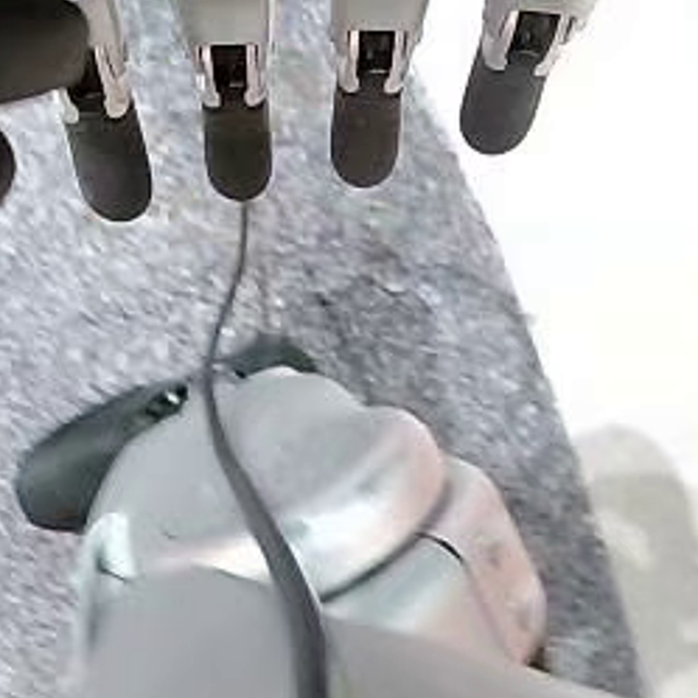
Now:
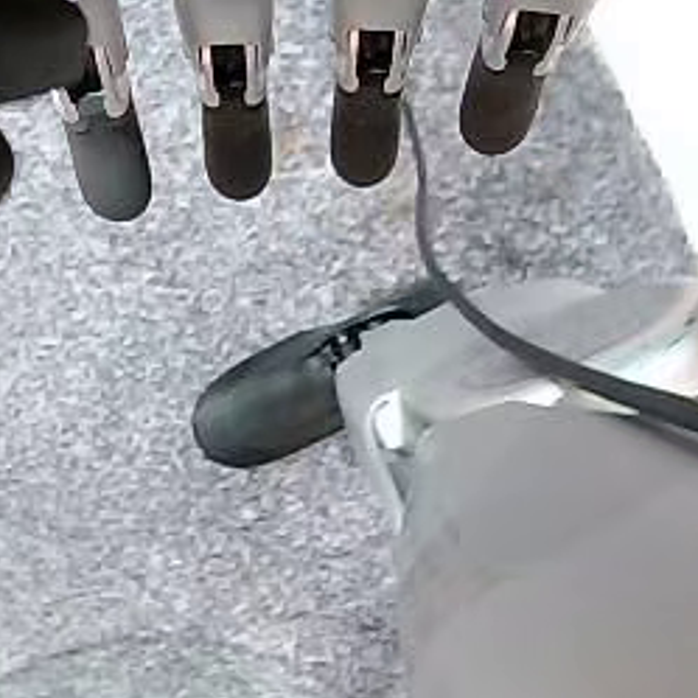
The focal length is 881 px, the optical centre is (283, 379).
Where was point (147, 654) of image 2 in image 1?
out of view
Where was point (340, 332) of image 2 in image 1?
[169, 389]
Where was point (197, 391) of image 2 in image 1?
[22, 449]
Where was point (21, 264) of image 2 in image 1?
out of view
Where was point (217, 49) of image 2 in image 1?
on the gripper
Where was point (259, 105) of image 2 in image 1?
on the gripper
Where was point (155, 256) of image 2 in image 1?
out of view
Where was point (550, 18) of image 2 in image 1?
on the gripper
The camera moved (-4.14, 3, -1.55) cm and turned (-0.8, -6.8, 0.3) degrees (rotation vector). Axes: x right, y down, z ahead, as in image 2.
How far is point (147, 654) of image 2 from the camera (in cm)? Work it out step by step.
In image 1: out of view, so can't triangulate
Estimated depth ≈ 60.7 cm
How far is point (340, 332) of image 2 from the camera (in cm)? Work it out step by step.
In image 1: (169, 389)
Lens distortion: small
With the camera's turn undone = (169, 389) rotated by (0.8, 6.8, -0.3) degrees = (274, 377)
Parallax in x = 274 - 340 = -66 px
Pixels from centre = 274 - 283 = -9 px
Depth = (focal length × move right - pixels from centre × move ahead) / parallax = (881 × (-4.14) - (-9) × (-1.55)) / (-66) = (-3647.34 - 13.95) / (-66) = -3661.29 / (-66) = 55.5 cm
